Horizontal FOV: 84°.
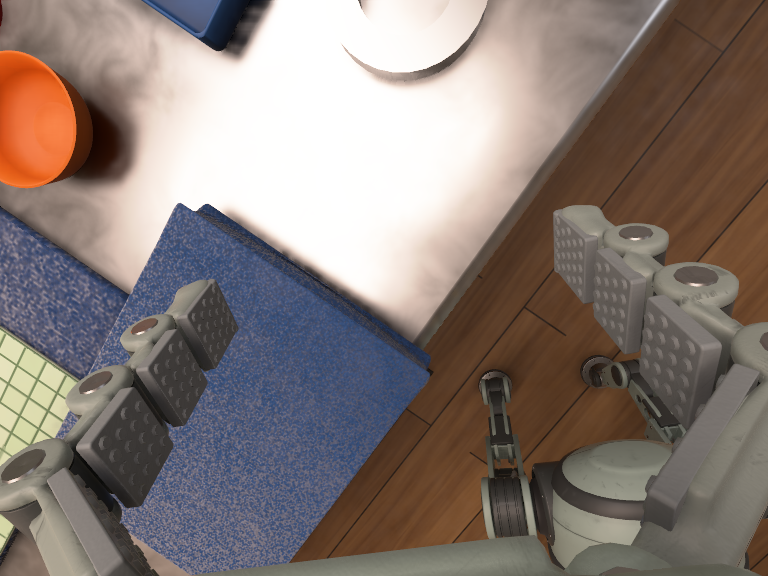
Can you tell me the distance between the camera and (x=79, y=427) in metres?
0.096

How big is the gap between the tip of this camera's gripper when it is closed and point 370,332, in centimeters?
20.9

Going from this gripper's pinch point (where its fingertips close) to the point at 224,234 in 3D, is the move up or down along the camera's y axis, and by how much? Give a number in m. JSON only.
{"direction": "up", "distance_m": 0.039}

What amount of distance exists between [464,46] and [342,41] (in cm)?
9.6

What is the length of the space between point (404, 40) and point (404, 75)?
24 mm

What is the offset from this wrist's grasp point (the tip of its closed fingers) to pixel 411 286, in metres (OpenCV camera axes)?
(0.025, 0.004, 0.238)

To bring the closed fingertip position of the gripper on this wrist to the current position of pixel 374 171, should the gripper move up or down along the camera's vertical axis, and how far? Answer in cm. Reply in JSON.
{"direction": "up", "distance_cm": 9.7}

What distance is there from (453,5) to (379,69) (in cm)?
7.1

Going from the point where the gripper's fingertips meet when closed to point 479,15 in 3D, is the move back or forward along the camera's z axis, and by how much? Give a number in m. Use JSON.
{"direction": "forward", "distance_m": 0.172}

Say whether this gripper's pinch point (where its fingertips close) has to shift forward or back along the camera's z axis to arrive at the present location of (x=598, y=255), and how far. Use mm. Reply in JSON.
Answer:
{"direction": "back", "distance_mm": 39}

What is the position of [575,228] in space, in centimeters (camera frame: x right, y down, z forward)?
(5.6, -1.7, 12.4)

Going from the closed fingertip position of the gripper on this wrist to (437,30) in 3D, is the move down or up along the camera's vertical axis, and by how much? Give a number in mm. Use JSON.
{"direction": "up", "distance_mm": 193}

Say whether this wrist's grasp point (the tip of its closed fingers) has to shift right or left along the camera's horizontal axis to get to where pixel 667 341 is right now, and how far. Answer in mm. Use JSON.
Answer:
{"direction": "right", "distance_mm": 57}

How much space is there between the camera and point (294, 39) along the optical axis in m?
0.362

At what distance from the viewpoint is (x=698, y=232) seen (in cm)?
108.3

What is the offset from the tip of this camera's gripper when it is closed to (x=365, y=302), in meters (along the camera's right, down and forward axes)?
(-0.017, 0.019, 0.247)

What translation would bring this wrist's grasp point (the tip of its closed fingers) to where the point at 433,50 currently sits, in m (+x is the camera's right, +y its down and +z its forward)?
(0.038, -0.179, 0.181)

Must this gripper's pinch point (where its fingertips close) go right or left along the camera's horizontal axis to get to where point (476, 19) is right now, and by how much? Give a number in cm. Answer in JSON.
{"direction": "right", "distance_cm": 7.0}

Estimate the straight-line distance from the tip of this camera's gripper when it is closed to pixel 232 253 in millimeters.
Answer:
244

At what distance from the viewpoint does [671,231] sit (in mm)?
1090
